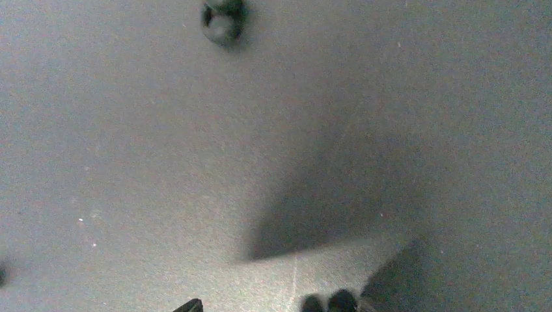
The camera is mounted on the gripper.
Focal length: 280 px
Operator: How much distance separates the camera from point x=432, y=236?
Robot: Approximately 101 millimetres.
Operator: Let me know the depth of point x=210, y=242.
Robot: Approximately 135 millimetres.
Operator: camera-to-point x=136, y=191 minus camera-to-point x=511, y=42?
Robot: Approximately 59 millimetres.
